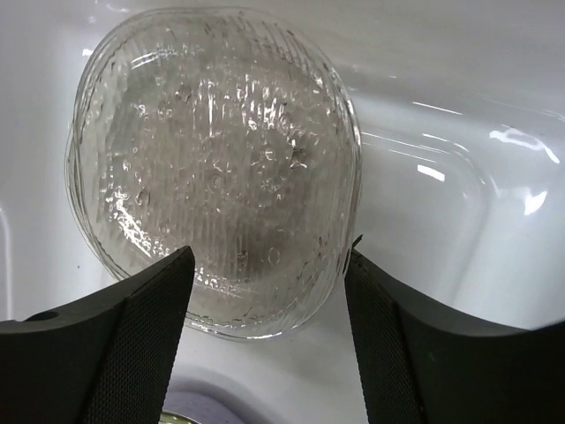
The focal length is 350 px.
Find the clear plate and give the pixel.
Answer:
(213, 167)

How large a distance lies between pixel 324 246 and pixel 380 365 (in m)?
0.08

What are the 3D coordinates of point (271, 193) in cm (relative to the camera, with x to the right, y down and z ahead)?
(-0.5, -1.1, 16.4)

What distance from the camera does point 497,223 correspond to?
158 mm

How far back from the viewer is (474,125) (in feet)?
0.49

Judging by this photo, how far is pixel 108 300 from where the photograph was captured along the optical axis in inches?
3.43

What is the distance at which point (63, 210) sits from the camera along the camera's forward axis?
21.8 centimetres

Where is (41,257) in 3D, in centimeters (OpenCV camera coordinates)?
(-16.5, 2.7, 23.4)

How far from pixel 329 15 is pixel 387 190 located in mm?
83

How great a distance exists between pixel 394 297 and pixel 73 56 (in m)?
0.20

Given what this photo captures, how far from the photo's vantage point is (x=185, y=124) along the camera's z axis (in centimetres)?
16.5

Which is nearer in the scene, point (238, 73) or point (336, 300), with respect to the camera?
point (238, 73)

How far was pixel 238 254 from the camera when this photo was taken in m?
0.17

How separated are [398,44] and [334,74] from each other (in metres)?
0.03

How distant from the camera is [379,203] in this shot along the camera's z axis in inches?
6.61

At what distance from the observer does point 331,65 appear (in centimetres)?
15.5

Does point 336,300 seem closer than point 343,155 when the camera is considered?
No

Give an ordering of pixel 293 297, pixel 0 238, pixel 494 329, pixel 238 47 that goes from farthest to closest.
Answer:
pixel 0 238
pixel 293 297
pixel 238 47
pixel 494 329

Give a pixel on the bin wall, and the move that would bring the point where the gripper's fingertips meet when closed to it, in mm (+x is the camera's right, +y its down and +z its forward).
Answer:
[459, 194], offset (88, -27, 9)
